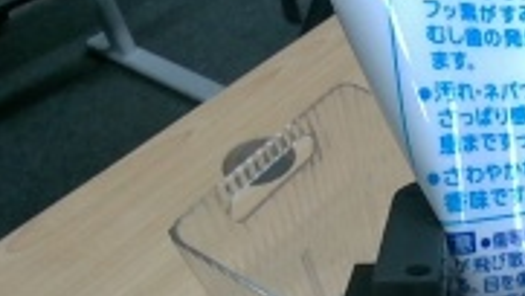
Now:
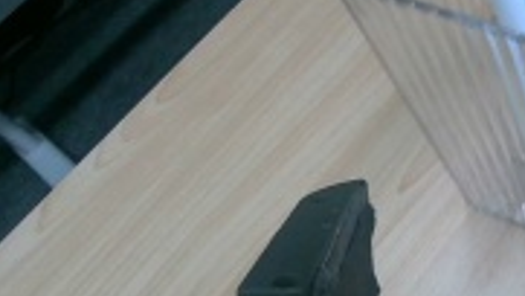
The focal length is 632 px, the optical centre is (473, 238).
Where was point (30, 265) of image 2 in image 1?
out of view
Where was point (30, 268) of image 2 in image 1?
out of view
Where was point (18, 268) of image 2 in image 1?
out of view
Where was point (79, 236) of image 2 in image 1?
out of view
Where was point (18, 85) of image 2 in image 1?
out of view
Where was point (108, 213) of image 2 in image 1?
out of view
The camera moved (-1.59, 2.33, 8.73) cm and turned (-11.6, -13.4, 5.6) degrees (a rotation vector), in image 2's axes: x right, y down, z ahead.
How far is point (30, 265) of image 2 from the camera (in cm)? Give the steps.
In image 1: out of view, so can't triangulate
Depth ≈ 31.2 cm
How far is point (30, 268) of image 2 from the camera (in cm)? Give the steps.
In image 1: out of view, so can't triangulate
Depth ≈ 31.1 cm
